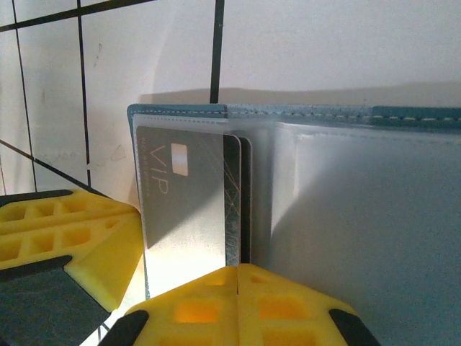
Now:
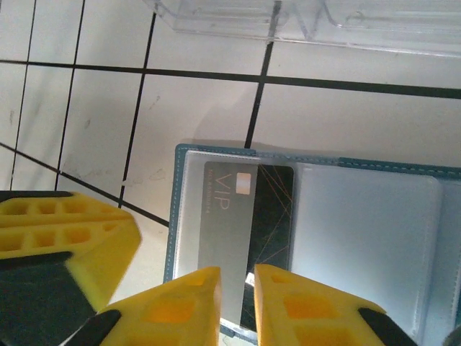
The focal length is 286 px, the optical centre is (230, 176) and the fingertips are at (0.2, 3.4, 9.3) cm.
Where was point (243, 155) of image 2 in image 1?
[204, 116]
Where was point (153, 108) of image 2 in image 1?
[98, 63]
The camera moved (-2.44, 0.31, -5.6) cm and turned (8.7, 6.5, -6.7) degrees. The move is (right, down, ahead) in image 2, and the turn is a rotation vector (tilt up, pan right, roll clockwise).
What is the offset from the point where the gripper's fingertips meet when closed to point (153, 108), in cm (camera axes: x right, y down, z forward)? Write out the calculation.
Match in image 1: (98, 63)
Lens distortion: small
Without the rotation = (98, 63) rotated by (-8.7, -6.5, 6.7) degrees = (77, 89)
Shift in x = 77 - 153 = -76 px
Pixels from centre = 77 - 230 = -153 px
Depth = (focal length * move right - pixels from centre * move ahead) / shift = (286 * (-2.44) - (-153) * (-5.6)) / (-76) = (-697.84 - 856.8) / (-76) = -1554.64 / (-76) = 20.5 cm
Right of the camera = (x - centre x) * depth / focal length = (153 - 230) * 20.5 / 286 = -5.5 cm
Down from the camera = (y - centre y) * depth / focal length = (108 - 176) * 20.5 / 286 = -4.9 cm
From the fingertips = (right, down, depth) - fingertips = (-5.5, -4.9, 20.5) - (0.2, 3.4, 9.3) = (-5.7, -8.3, 11.2) cm
Between the fingers? no
